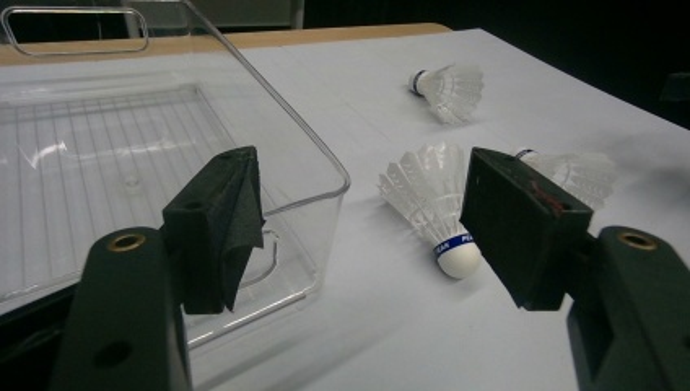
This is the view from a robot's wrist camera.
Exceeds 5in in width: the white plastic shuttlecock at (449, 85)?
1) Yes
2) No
2) No
